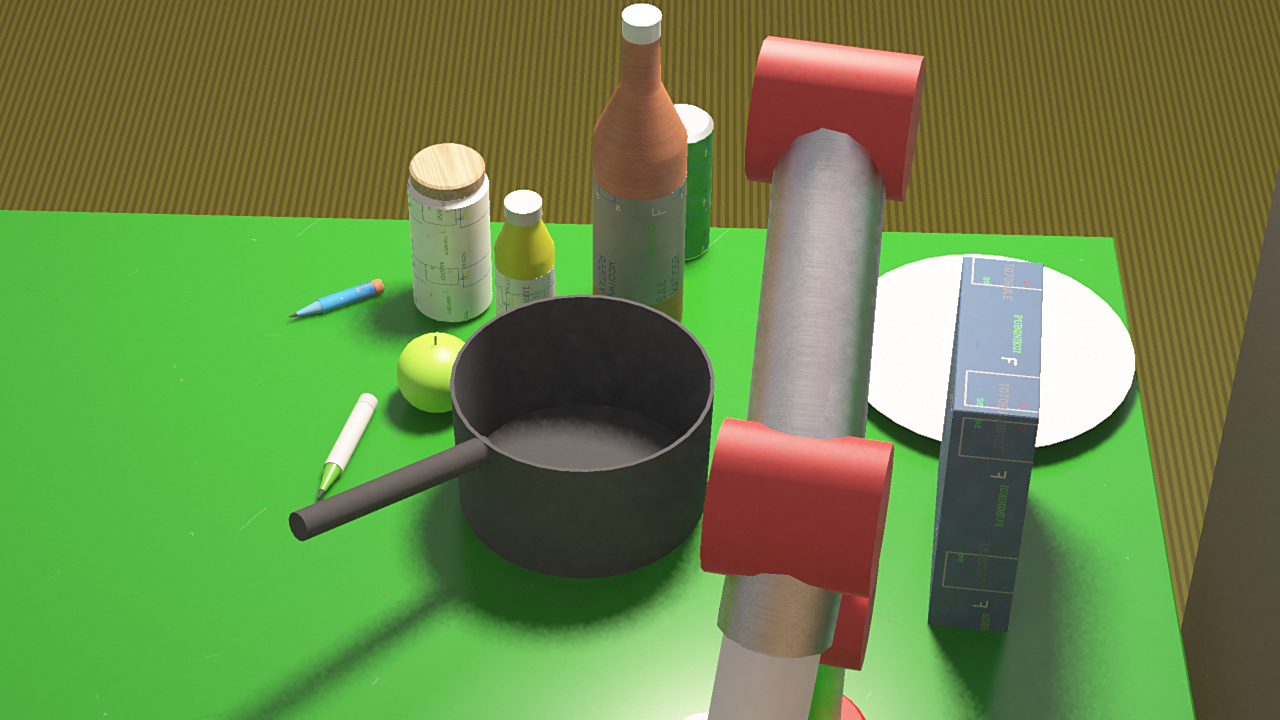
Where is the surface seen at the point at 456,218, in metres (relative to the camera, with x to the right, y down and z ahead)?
(-0.148, -0.114, 2.169)

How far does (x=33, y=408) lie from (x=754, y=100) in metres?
0.919

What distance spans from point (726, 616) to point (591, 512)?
1.977ft

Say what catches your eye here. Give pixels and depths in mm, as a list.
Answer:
- jar (450,232): 2177 mm
- box (987,443): 1869 mm

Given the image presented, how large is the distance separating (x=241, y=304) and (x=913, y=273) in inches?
22.41

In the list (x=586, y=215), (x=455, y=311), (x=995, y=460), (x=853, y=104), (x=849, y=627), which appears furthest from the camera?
(x=586, y=215)

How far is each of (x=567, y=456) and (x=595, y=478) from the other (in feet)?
0.554

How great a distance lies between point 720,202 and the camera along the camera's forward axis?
12.306 feet

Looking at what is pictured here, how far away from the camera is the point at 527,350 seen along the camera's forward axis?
6.948 ft

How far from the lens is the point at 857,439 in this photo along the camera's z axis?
1.368 m

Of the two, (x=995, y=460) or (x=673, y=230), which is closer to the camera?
(x=995, y=460)

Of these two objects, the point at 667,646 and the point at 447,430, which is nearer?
the point at 667,646

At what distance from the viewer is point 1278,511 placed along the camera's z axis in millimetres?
2272

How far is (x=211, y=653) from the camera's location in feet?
6.457

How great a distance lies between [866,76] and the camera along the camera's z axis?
1447mm

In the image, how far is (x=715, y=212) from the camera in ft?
12.251

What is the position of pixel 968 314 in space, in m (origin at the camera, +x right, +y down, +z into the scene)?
(0.236, -0.033, 1.929)

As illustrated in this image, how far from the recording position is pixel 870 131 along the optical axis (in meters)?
1.441
